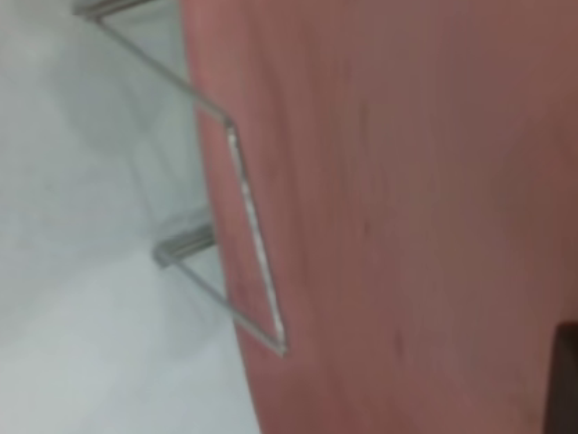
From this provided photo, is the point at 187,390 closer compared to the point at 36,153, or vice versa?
the point at 36,153

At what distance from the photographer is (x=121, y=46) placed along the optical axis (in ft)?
0.875

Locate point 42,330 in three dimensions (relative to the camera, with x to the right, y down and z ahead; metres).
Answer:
(-0.081, 0.037, 0.284)

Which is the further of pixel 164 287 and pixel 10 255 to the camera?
pixel 164 287

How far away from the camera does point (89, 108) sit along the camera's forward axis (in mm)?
270

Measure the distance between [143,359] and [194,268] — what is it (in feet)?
0.121

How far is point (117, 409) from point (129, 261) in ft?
0.180

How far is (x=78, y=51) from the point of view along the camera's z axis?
0.264m

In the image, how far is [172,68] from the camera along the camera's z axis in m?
0.279

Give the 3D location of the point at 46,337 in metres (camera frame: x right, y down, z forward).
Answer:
(-0.080, 0.040, 0.286)

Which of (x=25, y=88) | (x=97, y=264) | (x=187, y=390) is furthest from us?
(x=187, y=390)

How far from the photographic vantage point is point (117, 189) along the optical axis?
28.2 cm

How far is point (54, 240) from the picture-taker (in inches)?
10.92

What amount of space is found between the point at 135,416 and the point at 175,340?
31 millimetres

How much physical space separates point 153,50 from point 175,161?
38mm

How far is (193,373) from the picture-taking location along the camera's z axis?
315 millimetres

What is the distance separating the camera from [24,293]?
278 mm
